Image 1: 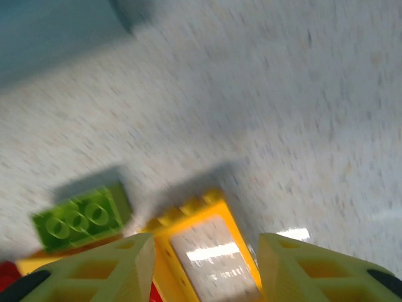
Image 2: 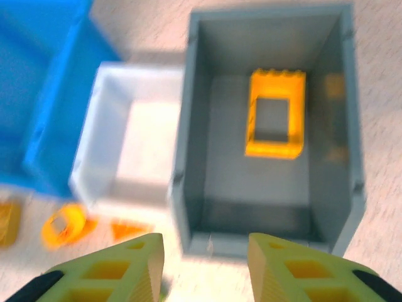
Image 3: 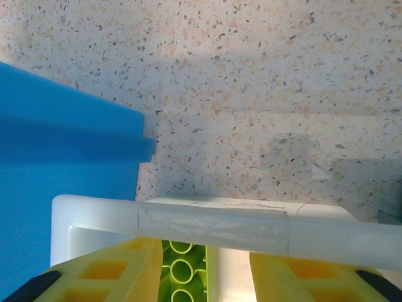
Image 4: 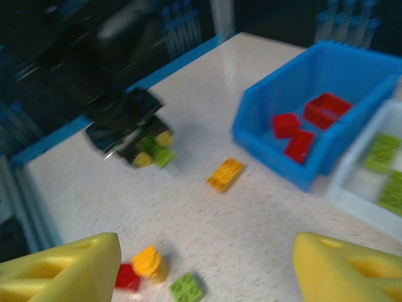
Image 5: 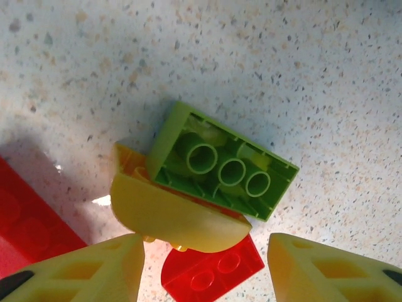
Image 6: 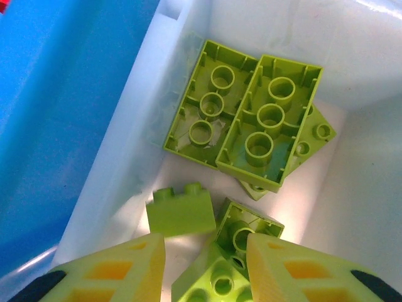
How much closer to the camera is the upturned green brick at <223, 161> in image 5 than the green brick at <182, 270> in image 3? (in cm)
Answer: 3 cm
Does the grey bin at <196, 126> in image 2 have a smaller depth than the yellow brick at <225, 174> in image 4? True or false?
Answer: True
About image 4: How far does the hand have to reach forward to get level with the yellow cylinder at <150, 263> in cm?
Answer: Approx. 14 cm
